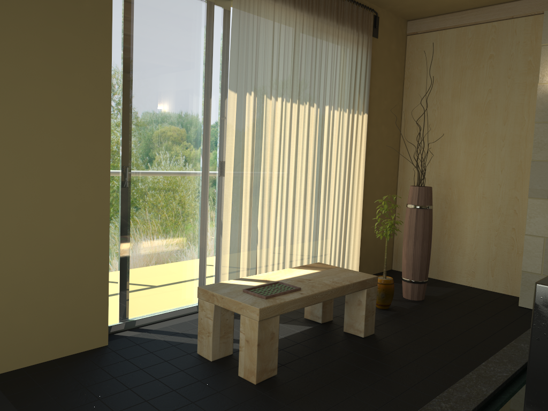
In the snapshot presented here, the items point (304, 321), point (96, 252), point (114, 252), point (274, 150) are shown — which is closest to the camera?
point (96, 252)

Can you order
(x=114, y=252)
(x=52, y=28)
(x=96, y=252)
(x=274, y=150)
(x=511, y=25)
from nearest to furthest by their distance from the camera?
1. (x=52, y=28)
2. (x=96, y=252)
3. (x=114, y=252)
4. (x=274, y=150)
5. (x=511, y=25)

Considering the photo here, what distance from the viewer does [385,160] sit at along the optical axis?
4.92 m

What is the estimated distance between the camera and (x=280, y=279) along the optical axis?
299 cm

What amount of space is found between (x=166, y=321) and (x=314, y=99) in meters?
2.11

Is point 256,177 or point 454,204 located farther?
point 454,204

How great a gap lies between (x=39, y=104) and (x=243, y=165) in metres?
1.42

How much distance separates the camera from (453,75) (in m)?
4.67

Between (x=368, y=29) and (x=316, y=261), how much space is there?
2.21m

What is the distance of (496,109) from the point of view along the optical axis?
4.39 m

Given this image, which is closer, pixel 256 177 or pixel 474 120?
pixel 256 177

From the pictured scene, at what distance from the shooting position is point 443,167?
4.76 meters

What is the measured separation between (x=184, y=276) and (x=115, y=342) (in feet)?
2.29

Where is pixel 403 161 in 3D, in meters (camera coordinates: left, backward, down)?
(-1.38, -5.07, -0.39)

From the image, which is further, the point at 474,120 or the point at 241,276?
the point at 474,120

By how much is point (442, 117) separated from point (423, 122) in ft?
0.70

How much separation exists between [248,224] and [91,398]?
1.66 m

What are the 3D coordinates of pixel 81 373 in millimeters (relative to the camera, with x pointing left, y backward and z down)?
(1008, -2479, 914)

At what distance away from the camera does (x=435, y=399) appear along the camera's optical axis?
86.5 inches

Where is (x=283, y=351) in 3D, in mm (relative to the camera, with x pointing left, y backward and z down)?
(-57, -2863, 927)

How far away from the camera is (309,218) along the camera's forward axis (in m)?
4.06

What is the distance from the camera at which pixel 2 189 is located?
7.77ft

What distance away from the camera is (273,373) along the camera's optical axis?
2.52m
